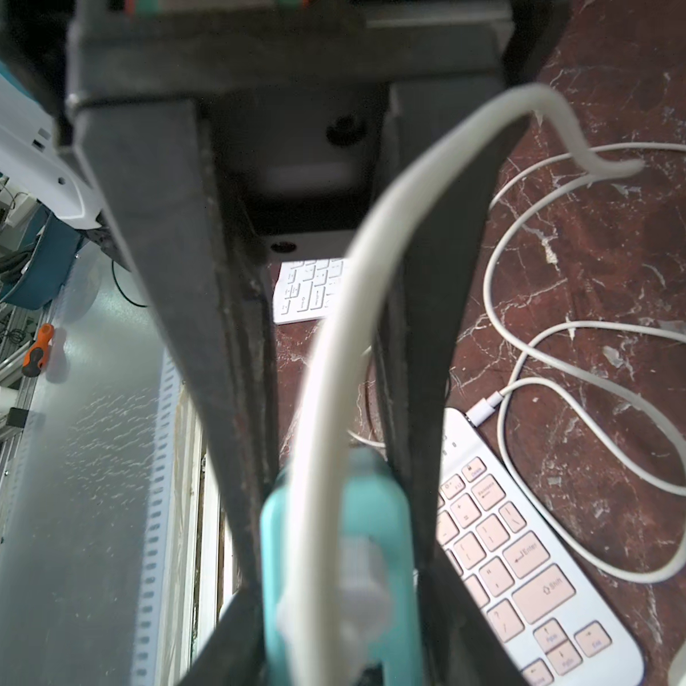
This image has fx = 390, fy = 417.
To be in line with the pink keyboard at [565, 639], the fingertips should slide eleven centimetres right.
The teal charger lies roughly four centimetres from the fingertips.
To point straight at the pink keyboard, the robot's hand shifts in its camera picture down.
Counting only the direction the gripper points, the pink keyboard is ahead of the jaw tips by five centimetres.
